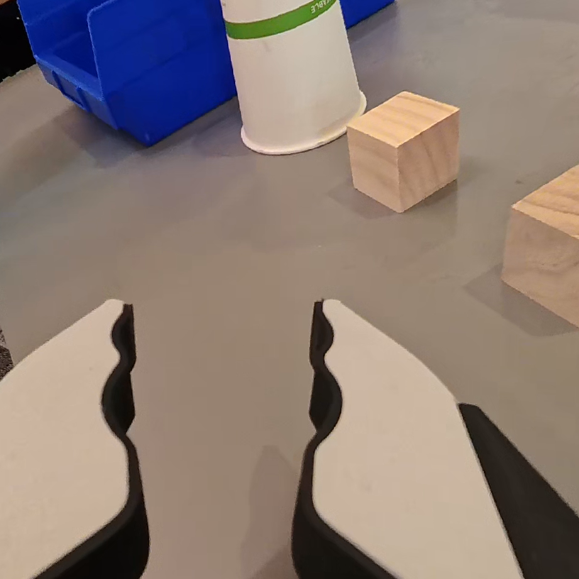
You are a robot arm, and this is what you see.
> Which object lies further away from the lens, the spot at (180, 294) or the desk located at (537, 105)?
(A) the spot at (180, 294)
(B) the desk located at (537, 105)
B
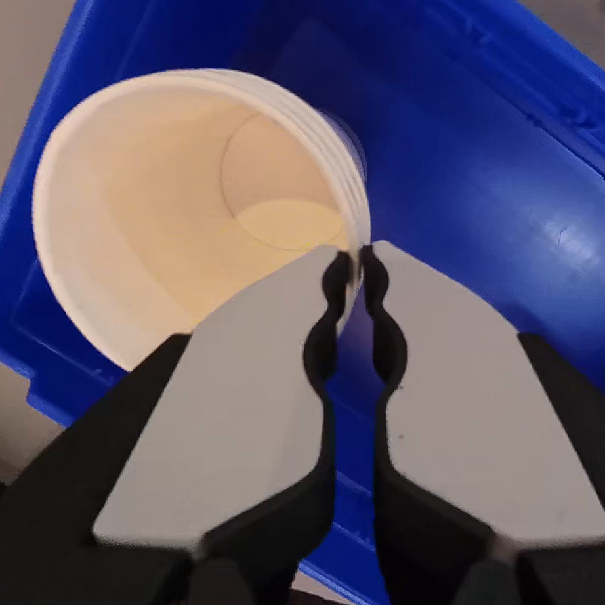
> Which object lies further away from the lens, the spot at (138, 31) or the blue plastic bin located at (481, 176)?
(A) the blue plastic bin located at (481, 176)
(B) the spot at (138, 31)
A
